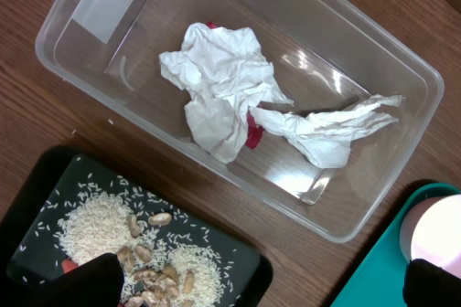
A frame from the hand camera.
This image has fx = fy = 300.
Robot self-check: advance 40 centimetres in gripper direction; still short of the pink bowl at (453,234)?
no
How far is the teal tray at (368,306) in front of your fingers, counting only the gripper's forward direction? Answer in centimetres. Digits only.
19.5
Fingertips to the black tray at (32,259), what's the distance? Answer in centimetres. Digits only.
35.8
